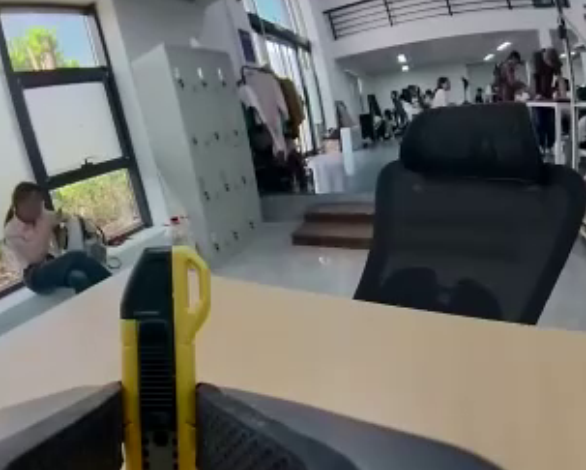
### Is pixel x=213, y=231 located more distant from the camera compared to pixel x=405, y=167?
yes

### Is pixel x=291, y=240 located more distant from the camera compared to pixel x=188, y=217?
yes

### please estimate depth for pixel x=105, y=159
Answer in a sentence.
Pixel x=105, y=159 is at a depth of 2.04 m.

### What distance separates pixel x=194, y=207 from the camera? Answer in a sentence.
From where the picture was taken, pixel x=194, y=207 is about 2.16 m away.

